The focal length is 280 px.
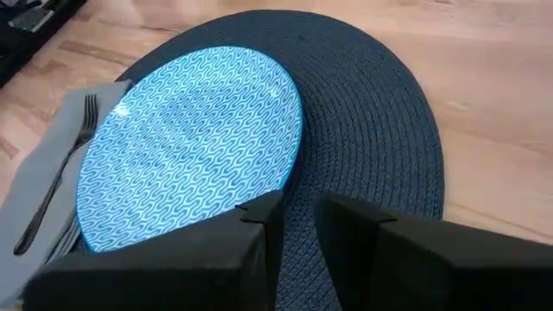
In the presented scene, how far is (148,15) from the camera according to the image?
1.396ft

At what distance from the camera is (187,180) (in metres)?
0.239

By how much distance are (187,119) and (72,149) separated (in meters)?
0.157

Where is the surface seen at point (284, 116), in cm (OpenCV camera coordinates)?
(0.5, -3.4, 23.3)

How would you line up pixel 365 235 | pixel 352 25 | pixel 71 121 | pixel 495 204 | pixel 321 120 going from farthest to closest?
1. pixel 71 121
2. pixel 352 25
3. pixel 321 120
4. pixel 495 204
5. pixel 365 235

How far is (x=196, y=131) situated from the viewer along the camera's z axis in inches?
10.33

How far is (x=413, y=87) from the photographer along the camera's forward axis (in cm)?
23.3

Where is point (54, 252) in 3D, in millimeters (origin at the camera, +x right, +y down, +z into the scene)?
(-205, 87, 256)

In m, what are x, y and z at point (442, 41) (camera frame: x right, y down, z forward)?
(0.150, -0.106, 0.254)

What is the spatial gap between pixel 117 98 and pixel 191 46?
108 mm

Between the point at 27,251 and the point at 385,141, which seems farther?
the point at 27,251

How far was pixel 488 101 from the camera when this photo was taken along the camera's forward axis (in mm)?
218

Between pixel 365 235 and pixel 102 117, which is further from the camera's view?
pixel 102 117

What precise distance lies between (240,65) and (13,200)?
296 millimetres

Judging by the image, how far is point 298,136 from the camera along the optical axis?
214 mm

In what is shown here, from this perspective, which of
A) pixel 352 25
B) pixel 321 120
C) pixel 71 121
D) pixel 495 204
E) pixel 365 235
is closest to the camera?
pixel 365 235

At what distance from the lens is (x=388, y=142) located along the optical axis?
0.217 m

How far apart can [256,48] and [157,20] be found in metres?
0.196

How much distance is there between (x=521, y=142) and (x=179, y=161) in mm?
267

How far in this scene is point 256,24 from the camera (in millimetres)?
334

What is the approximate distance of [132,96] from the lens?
0.999 feet

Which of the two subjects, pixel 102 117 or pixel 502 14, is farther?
pixel 102 117

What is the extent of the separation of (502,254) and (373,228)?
25mm
